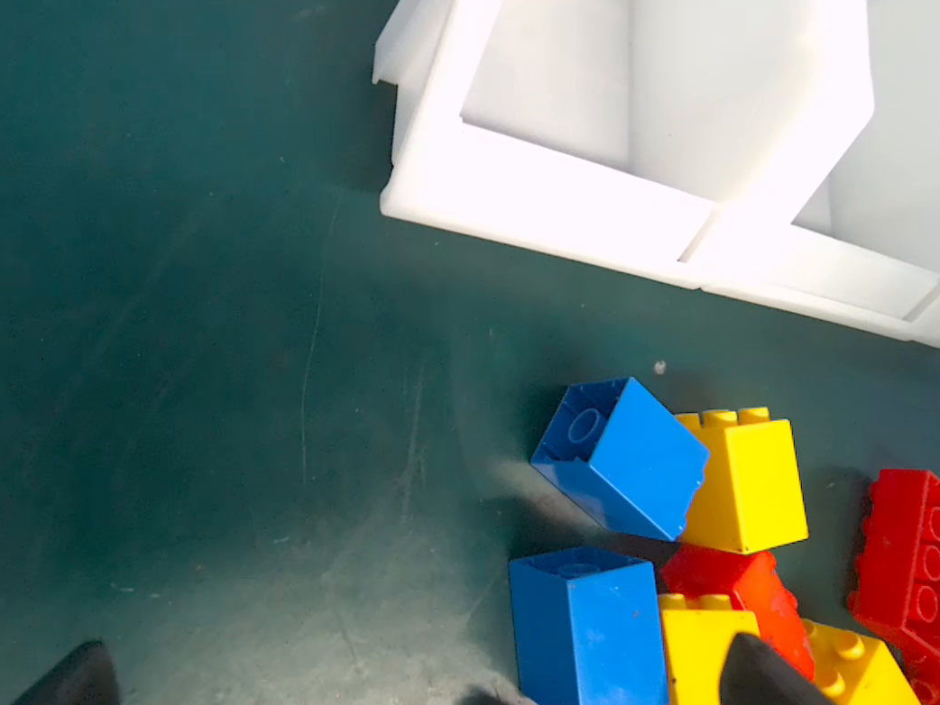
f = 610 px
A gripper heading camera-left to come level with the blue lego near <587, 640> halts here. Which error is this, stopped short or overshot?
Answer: Overshot.
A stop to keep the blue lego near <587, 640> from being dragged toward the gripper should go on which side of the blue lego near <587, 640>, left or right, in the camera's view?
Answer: Left.
